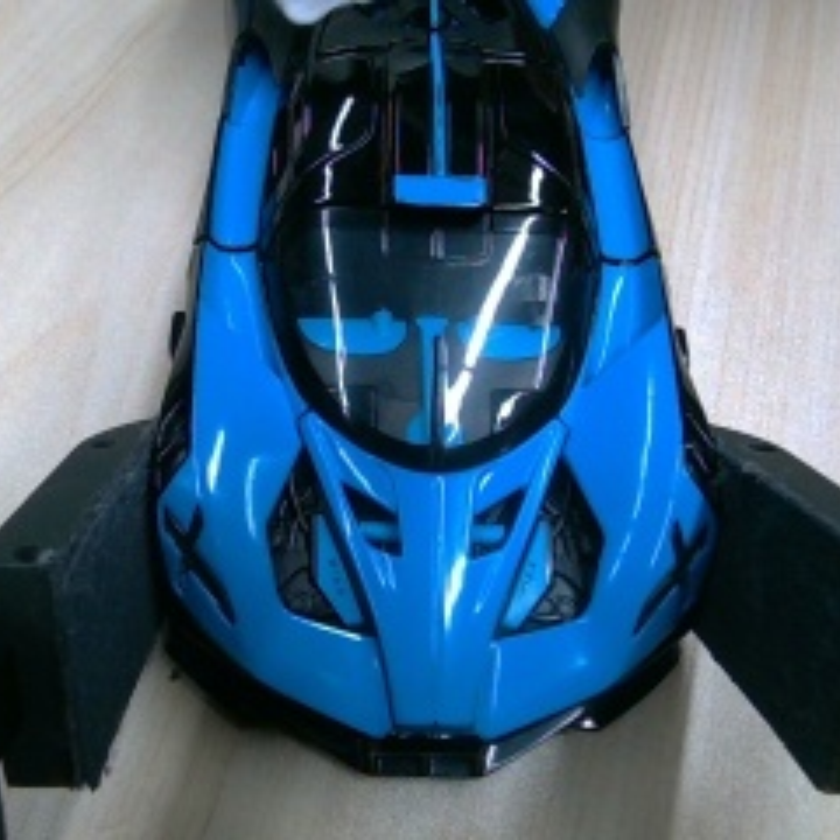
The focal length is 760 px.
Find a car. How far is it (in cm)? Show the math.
Pixel: (432, 446)
Edges: (169, 388), (691, 388)
Size in the image = 691 - 169 = 522 px
True size ≈ 5.8 cm
Distance = focal length * true size / size in the image = 760 * 5.8 / 522 = 8.4 cm
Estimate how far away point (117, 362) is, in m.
0.121
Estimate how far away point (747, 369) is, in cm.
12.5
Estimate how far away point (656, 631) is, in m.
0.077
